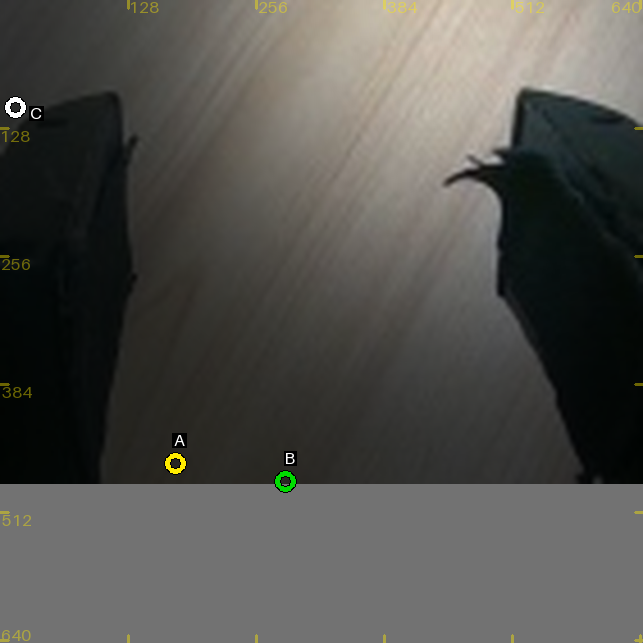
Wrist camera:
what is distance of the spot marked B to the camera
Somewhere near 7.3 in.
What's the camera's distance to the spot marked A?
About 7.2 in from the camera.
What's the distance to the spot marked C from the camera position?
7.5 in or so.
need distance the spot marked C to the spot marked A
I get 3.0 in.
